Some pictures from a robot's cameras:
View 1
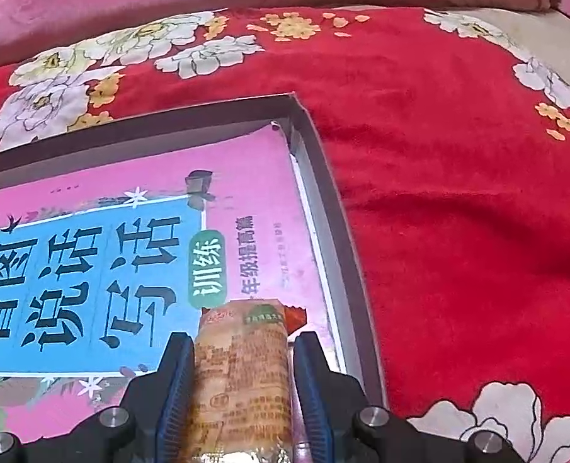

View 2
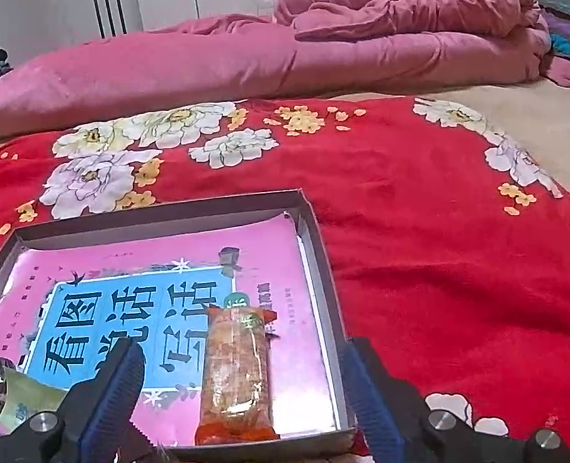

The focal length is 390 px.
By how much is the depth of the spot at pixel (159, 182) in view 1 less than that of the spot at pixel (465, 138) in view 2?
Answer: 208mm
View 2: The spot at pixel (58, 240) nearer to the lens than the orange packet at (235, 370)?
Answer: no
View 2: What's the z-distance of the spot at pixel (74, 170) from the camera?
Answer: roughly 458mm
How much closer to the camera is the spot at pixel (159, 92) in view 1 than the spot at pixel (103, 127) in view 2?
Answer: 249mm
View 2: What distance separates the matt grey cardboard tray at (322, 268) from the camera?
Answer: roughly 281mm
